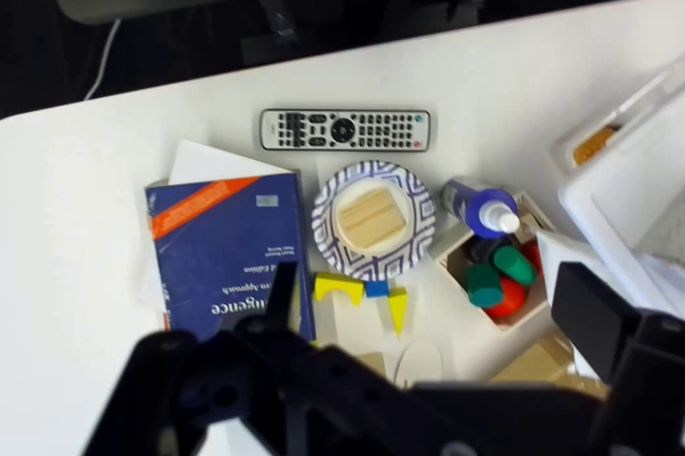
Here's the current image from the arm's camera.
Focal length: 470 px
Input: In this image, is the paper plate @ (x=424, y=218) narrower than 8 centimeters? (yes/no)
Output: no
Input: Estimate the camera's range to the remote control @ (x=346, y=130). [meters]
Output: It's about 0.588 meters away.
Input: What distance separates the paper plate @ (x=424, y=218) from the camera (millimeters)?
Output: Depth: 582 millimeters.
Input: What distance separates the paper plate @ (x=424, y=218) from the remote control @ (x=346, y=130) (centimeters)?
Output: Roughly 14.5 centimeters.
